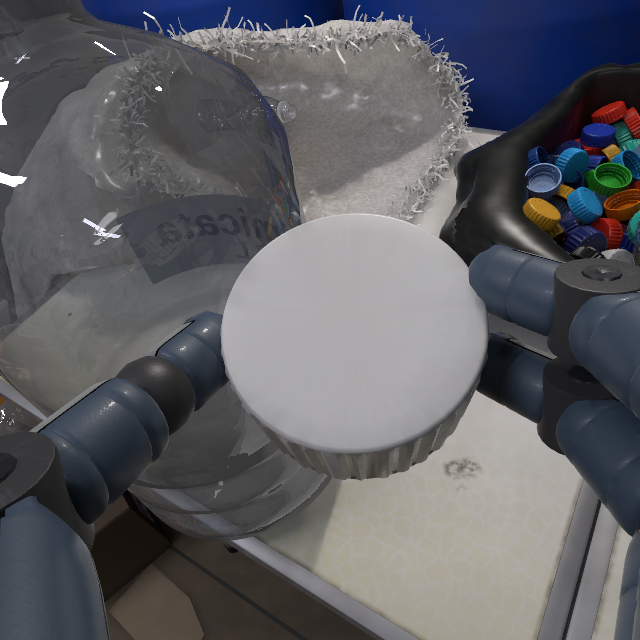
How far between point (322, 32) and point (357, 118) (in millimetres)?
211

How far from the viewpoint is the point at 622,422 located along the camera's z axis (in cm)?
9.2

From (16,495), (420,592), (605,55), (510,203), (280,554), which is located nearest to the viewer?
(16,495)

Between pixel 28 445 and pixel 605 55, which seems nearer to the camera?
pixel 28 445

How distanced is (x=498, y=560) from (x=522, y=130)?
0.40m

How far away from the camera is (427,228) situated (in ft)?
1.87

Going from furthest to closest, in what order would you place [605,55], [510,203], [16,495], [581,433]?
[605,55] > [510,203] > [581,433] > [16,495]

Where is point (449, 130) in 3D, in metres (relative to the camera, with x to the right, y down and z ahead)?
(0.166, -0.243, 0.648)

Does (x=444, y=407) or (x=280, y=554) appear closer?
(x=444, y=407)

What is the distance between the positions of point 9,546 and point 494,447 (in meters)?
0.38

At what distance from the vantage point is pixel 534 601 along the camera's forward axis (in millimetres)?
322

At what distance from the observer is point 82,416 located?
91 mm

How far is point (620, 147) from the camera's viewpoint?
539 millimetres

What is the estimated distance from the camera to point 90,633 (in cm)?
6.1

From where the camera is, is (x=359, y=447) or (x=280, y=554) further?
(x=280, y=554)

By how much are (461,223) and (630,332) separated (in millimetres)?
405

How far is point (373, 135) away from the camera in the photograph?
0.71 m

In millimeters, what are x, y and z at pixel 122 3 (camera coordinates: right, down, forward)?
(-366, -586, 935)

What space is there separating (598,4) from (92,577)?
0.79m

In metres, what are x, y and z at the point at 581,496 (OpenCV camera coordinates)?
(0.185, 0.125, 0.358)

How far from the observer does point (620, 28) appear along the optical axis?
64.3 centimetres

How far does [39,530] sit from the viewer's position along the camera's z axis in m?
0.07

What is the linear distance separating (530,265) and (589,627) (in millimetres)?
310
